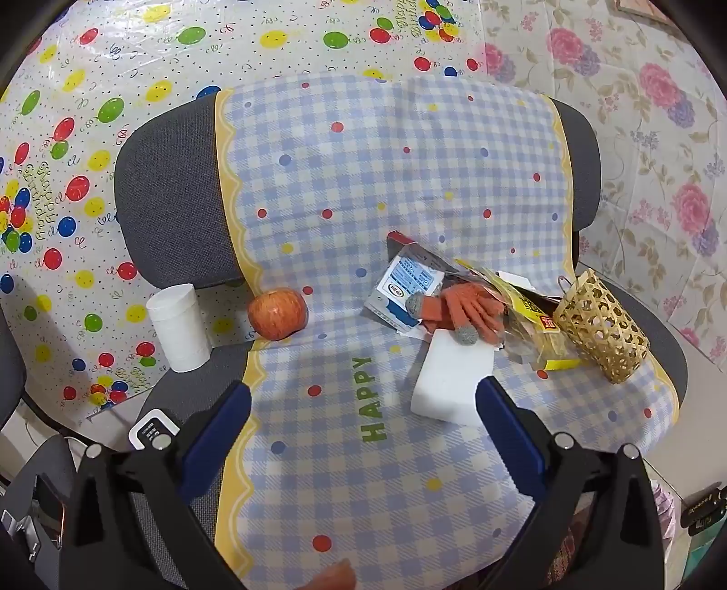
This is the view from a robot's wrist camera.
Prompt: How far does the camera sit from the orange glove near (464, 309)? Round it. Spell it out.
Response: Thirty centimetres.

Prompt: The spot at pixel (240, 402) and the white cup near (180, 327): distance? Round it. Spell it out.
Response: Twenty-eight centimetres.

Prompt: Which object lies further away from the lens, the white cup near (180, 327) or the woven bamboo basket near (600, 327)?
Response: The white cup.

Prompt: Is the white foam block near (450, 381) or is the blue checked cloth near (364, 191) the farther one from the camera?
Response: The blue checked cloth.

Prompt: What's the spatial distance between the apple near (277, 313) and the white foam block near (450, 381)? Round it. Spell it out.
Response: Twenty-three centimetres.

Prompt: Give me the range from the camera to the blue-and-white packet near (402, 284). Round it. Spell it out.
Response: Thirty-three centimetres.

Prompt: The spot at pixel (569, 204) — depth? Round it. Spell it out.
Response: Thirty-nine centimetres.

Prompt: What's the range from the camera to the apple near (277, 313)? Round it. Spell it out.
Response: Thirty-five centimetres.

